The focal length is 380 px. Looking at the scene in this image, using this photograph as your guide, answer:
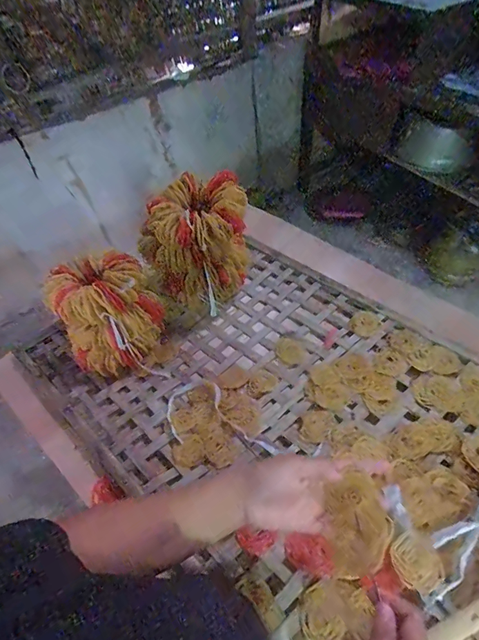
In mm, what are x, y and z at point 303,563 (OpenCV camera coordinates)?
(88, 336, 530)

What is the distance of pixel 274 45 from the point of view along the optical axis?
1.595 metres

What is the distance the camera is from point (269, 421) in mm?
679

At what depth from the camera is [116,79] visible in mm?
1307

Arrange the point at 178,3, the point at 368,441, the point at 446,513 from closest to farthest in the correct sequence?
1. the point at 446,513
2. the point at 368,441
3. the point at 178,3

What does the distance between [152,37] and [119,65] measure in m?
0.170

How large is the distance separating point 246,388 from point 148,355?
20.9 centimetres

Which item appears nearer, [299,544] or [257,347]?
[299,544]

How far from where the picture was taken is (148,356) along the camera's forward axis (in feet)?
2.521

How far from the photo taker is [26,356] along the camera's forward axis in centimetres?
79.9

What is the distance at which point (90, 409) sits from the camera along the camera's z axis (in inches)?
28.47

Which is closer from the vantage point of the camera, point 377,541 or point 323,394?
point 377,541

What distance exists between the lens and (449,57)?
136.5 centimetres

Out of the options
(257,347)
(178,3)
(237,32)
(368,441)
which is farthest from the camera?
(237,32)

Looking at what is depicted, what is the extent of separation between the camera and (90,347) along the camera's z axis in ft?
2.345

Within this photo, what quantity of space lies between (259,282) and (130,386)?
1.205ft

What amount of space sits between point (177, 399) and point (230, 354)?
0.472 ft

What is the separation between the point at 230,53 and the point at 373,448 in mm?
1588

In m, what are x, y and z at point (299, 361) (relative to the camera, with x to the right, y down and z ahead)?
(0.117, 0.081, 0.755)

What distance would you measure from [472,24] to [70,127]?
1.369m

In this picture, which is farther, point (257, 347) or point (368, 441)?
point (257, 347)

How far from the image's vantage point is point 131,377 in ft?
2.464

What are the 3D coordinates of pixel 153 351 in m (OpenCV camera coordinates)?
(-0.173, 0.063, 0.774)
